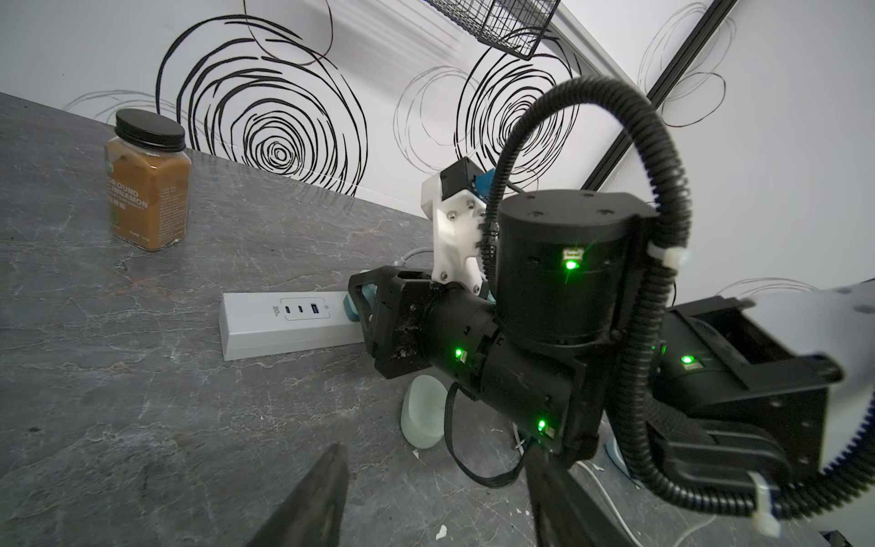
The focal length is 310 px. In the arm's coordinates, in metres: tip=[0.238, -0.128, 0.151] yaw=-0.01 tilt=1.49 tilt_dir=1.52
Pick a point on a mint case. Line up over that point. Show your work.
Mint case: pixel (423, 411)
Spot straight below the gripper: below the picture
Offset right in the picture ≈ 0.056 m
Offset up in the picture ≈ 0.112 m
Picture right, in the arm's axes = (cos(yaw), sin(yaw)) = (cos(-0.01), sin(-0.01)) = (1.000, -0.010)
Picture up, in the arm's axes = (-sin(yaw), cos(yaw)) = (0.010, 1.000)
Move = offset right · picture right + offset up · picture up = 0.056 · (1.000, -0.010) + 0.112 · (0.010, 1.000) = (0.057, 0.111) m
Target = tip + move = (0.238, -0.128) + (0.057, 0.111) = (0.295, -0.017) m
Length of the move = √(0.057² + 0.111²) = 0.125 m
Already lined up (within 0.02 m)? 0.125 ≥ 0.02, so no
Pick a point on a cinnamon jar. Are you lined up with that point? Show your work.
Cinnamon jar: pixel (149, 189)
Spot straight below the gripper: below the picture
Offset right in the picture ≈ -0.218 m
Offset up in the picture ≈ 0.199 m
Picture right, in the arm's axes = (cos(yaw), sin(yaw)) = (cos(-0.01), sin(-0.01)) = (1.000, -0.010)
Picture up, in the arm's axes = (-sin(yaw), cos(yaw)) = (0.010, 1.000)
Move = offset right · picture right + offset up · picture up = -0.218 · (1.000, -0.010) + 0.199 · (0.010, 1.000) = (-0.216, 0.201) m
Target = tip + move = (0.238, -0.128) + (-0.216, 0.201) = (0.022, 0.073) m
Length of the move = √((-0.216)² + 0.201²) = 0.295 m
Lined up (within 0.02 m)? 0.295 ≥ 0.02, so no
